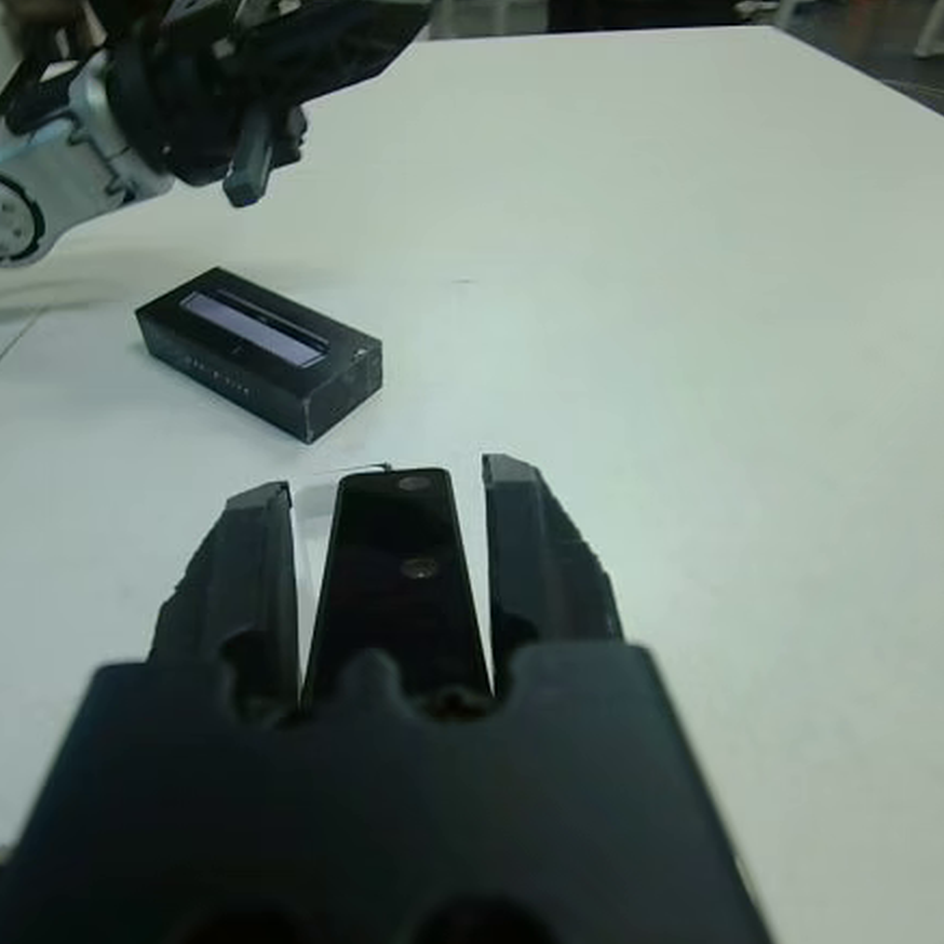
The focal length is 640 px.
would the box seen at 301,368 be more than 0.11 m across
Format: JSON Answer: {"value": false}
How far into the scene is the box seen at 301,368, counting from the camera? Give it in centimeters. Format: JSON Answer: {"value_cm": 28.0}
